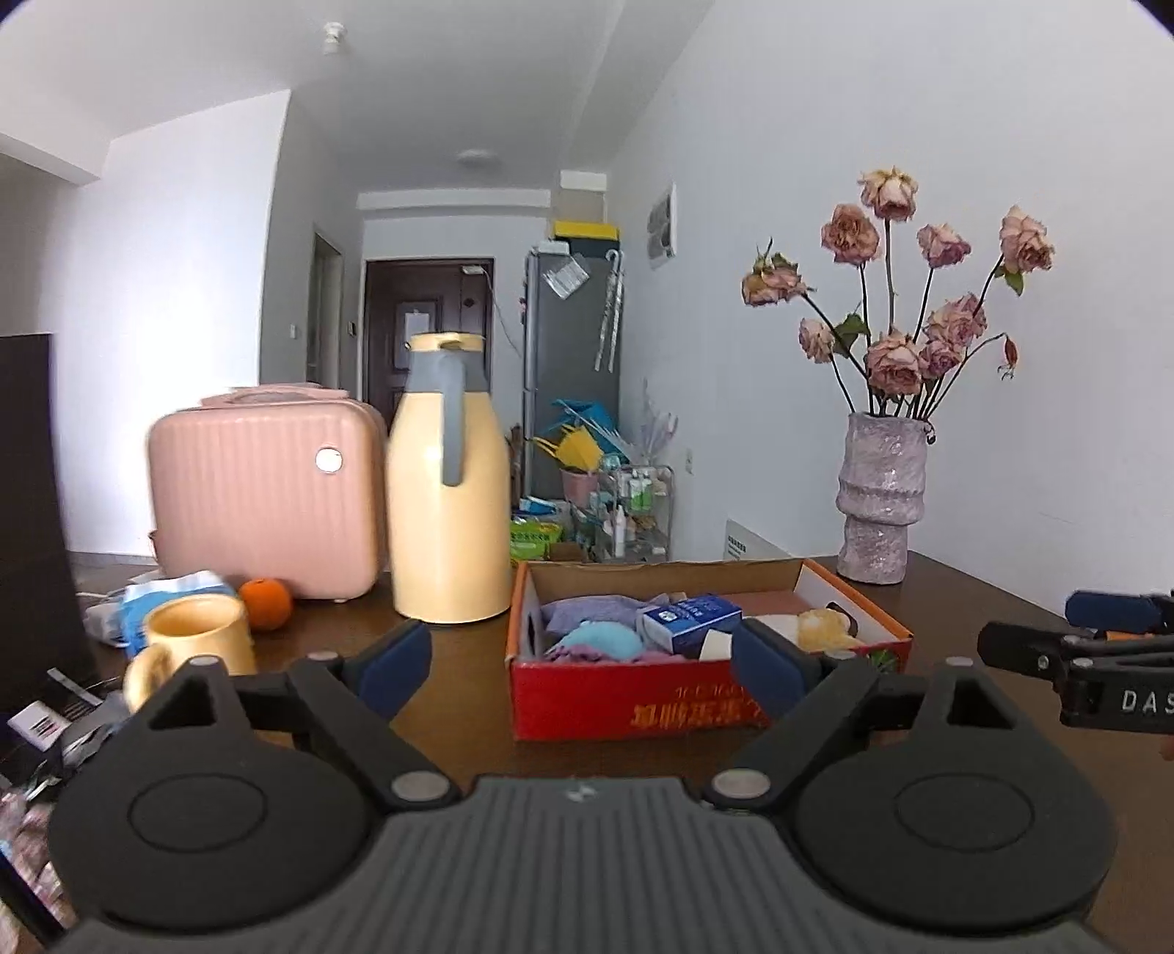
1. Which one is closer to the lens, the cardboard box at x=560, y=700 or the lilac vase, in this image?
The cardboard box
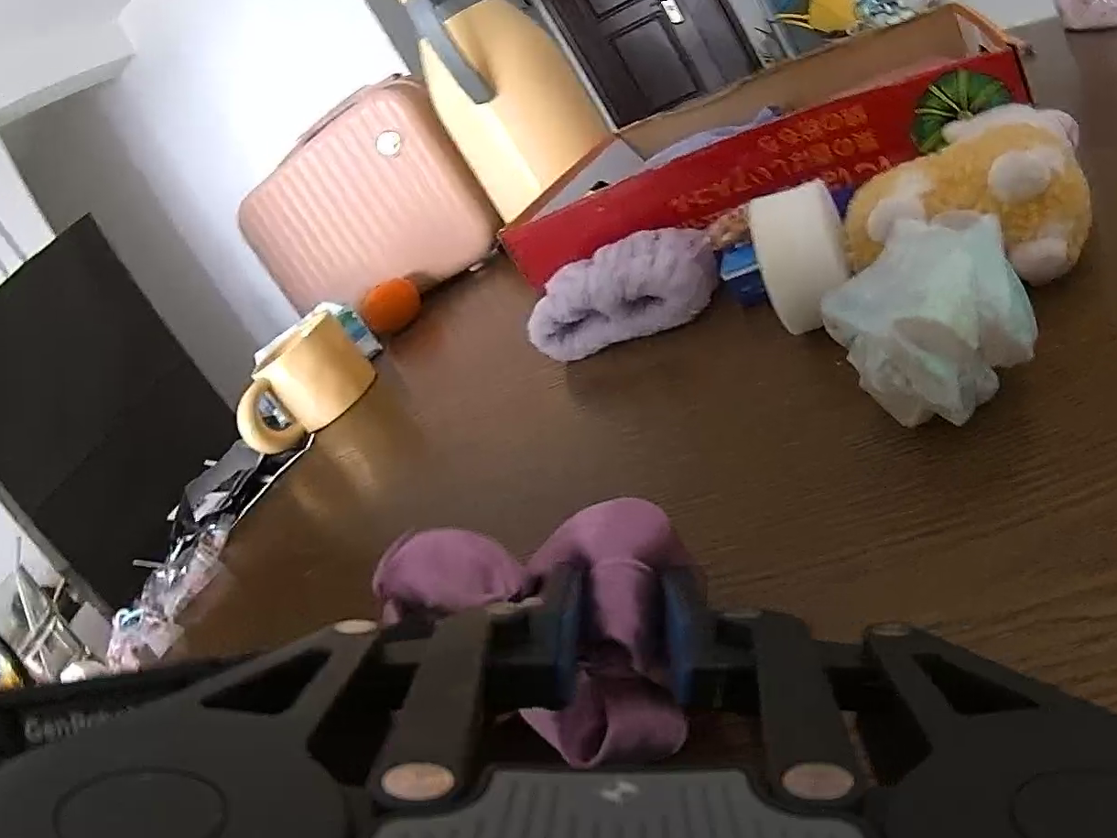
2. Which one is closer to the lens, the box at x=851, y=96 or the white foam roll, in this image?
The white foam roll
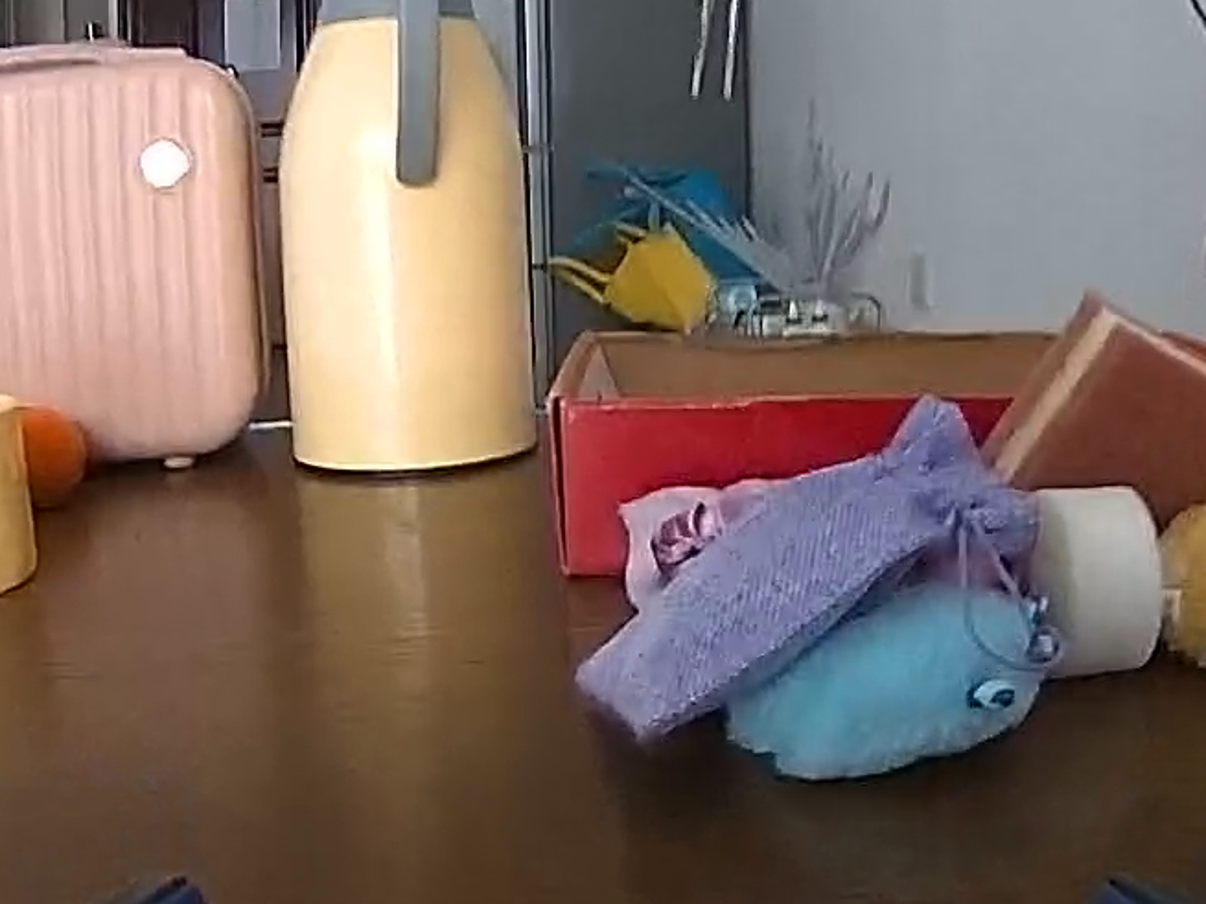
3. Which one is closer to the lens, the pink case or the blue plush, in this image?
The blue plush
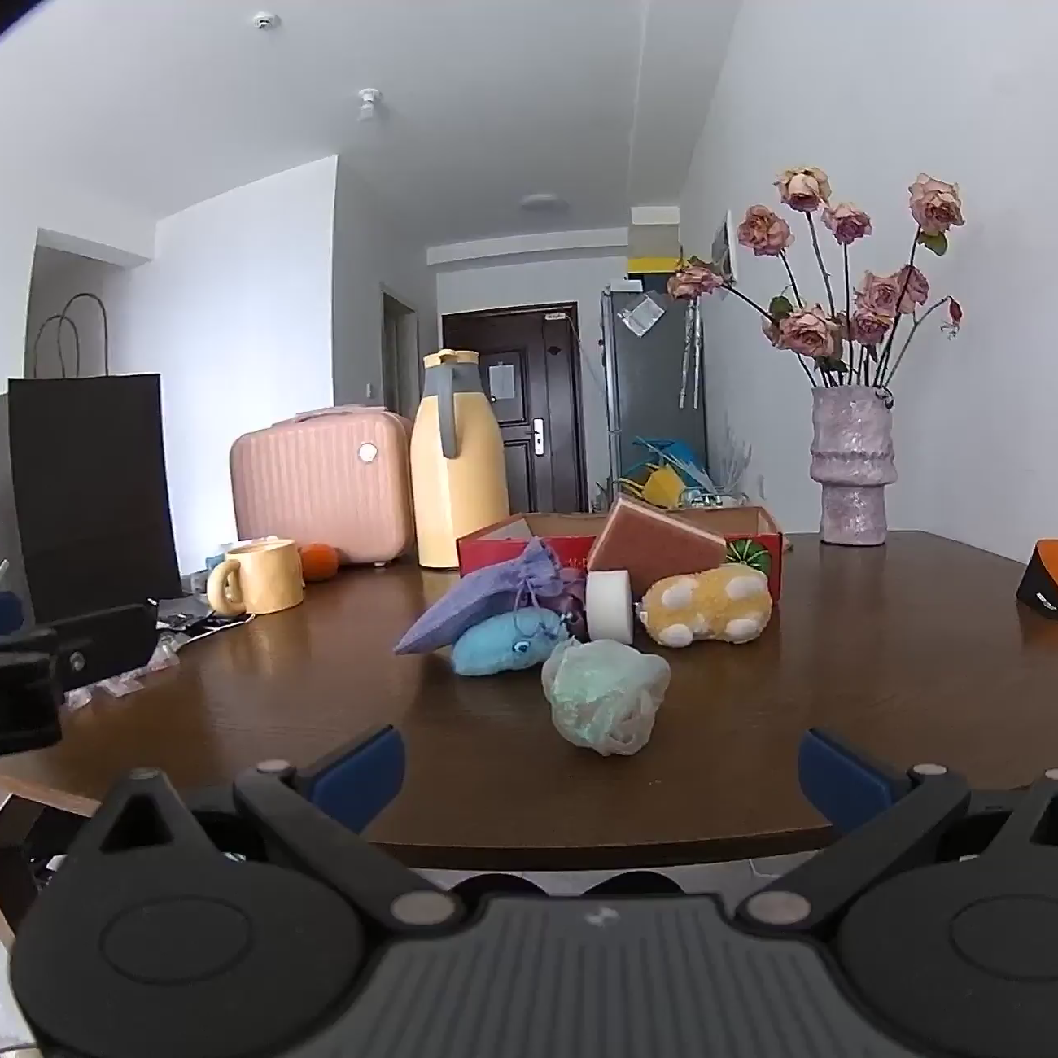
4. Which one is closer to the lens, the red cardboard box or the white roll, in this image?
The white roll
